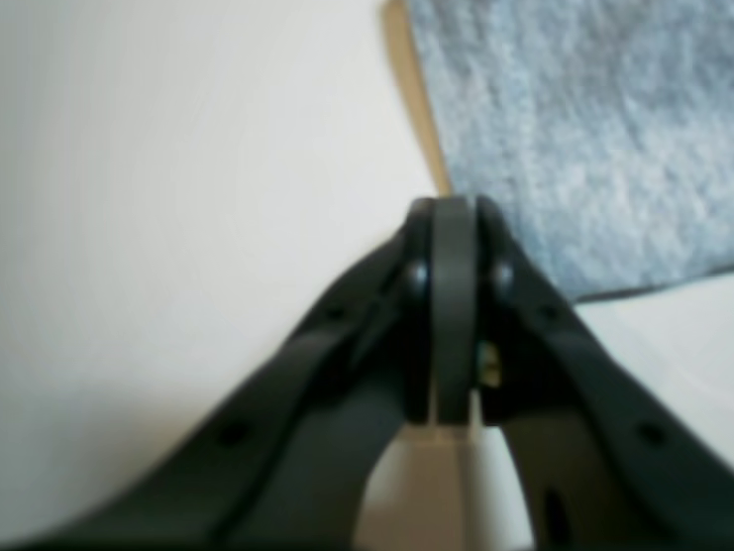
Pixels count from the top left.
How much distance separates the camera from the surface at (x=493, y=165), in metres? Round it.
Approximately 0.13 m.
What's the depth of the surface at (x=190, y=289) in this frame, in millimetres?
I'd estimate 177 mm.
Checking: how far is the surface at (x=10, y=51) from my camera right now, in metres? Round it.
About 0.22 m from the camera.
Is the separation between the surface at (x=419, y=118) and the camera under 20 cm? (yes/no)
yes
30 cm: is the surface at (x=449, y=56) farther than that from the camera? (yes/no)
no
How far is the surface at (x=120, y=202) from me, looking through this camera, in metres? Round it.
The surface at (x=120, y=202) sits about 0.19 m away.
